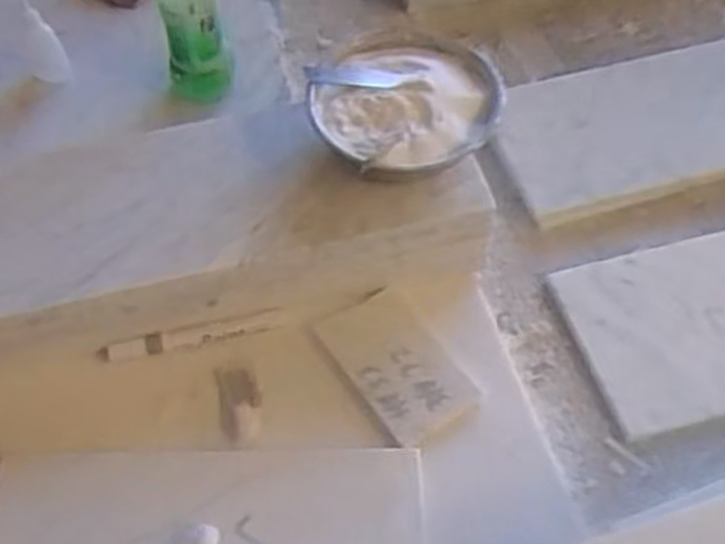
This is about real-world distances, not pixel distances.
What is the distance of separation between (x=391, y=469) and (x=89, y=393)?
24.7 centimetres

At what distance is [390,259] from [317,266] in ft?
0.192

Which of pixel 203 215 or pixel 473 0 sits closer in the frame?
pixel 203 215

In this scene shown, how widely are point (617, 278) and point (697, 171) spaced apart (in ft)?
0.476

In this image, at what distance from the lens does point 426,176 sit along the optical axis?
67.1 centimetres

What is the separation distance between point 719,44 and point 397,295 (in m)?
0.431

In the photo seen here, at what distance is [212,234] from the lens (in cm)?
63.7

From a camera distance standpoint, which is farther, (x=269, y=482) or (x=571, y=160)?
(x=571, y=160)

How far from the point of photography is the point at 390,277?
68.0cm

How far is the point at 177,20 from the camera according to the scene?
0.762 metres

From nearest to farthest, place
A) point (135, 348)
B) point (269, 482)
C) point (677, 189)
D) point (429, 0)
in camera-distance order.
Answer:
1. point (269, 482)
2. point (135, 348)
3. point (677, 189)
4. point (429, 0)

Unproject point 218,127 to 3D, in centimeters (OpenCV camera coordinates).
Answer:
(-11.8, -11.8, 69.5)

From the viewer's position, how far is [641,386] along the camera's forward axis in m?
0.664

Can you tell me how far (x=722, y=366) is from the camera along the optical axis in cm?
67.4

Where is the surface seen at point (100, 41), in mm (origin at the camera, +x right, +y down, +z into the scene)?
(-277, -244, 894)

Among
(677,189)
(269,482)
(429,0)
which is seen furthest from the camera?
(429,0)

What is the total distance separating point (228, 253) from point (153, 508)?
0.616 ft

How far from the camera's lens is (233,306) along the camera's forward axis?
0.661m

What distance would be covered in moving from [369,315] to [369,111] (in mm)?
159

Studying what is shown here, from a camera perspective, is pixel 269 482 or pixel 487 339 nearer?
pixel 269 482

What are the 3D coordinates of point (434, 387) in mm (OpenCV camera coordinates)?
(54, 87, 649)

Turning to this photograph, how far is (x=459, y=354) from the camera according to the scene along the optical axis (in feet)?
2.199

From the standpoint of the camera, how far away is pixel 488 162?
0.759 m
